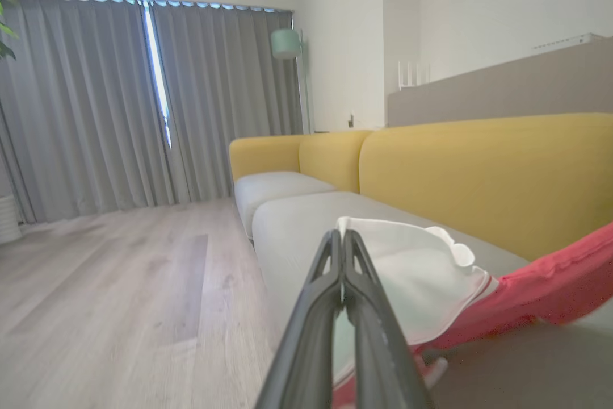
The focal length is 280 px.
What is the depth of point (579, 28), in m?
0.969
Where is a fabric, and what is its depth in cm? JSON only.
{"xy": [232, 87], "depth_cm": 303.9}
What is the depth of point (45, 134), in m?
2.498
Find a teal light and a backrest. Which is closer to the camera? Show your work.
Teal light: pixel (285, 37), depth ≈ 265.6 cm
Backrest: pixel (525, 180), depth ≈ 68.7 cm
Compare the depths: 68.7 < 265.6
Closer: backrest
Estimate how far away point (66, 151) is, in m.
2.591
